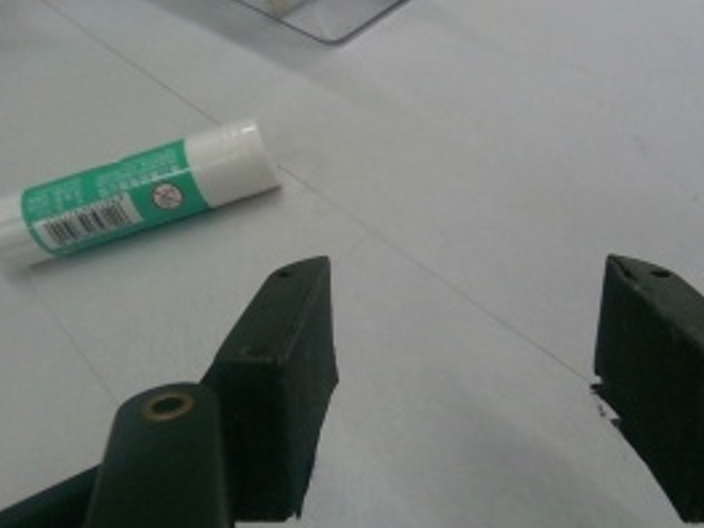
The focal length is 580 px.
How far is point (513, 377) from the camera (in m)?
0.157
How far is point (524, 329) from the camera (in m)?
0.165
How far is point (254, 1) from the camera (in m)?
0.294
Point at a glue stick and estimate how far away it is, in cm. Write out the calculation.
Pixel: (68, 214)
Opposite edges: (115, 163), (137, 231)
Size in pixels = √((137 - 115)² + (231 - 163)²) = 71 px
Real size ≈ 2.4 cm
Depth = focal length × real size / size in pixels = 580 × 2.4 / 71 = 19.6 cm
